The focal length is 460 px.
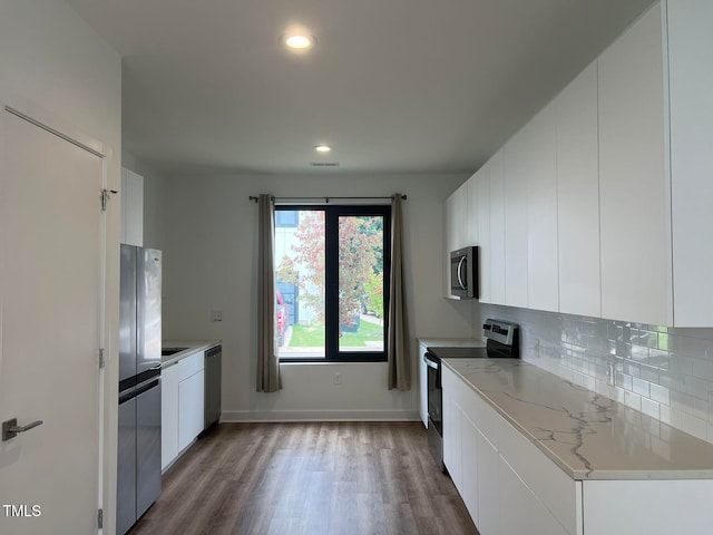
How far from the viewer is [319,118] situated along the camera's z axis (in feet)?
10.3

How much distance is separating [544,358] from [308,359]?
259cm

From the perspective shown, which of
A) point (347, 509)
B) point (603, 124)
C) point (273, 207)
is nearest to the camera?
point (603, 124)

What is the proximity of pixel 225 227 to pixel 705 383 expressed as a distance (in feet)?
14.0

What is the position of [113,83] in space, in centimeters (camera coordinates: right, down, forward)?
(-119, -90, 224)

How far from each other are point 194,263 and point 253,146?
65.6 inches

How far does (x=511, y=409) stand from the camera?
203 centimetres

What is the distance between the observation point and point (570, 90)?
6.34ft

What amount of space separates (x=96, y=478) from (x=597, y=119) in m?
2.61

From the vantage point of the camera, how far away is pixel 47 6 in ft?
5.72

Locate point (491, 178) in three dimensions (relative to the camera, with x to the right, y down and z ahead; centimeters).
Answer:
(91, -60, 309)

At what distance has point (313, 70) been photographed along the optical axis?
2.43 m

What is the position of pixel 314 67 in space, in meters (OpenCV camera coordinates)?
(-0.22, -1.04, 2.39)

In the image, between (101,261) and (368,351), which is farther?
(368,351)

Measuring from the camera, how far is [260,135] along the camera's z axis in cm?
351

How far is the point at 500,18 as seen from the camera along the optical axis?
1954 mm

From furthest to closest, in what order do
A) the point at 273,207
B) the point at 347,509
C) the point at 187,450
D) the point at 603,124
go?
the point at 273,207 → the point at 187,450 → the point at 347,509 → the point at 603,124

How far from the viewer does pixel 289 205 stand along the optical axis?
4926 millimetres

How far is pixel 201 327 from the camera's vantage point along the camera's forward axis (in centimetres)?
484

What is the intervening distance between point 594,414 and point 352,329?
3.15 metres

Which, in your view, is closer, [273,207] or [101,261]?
[101,261]

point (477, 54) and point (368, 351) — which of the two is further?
point (368, 351)

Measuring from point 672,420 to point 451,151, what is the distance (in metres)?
2.77
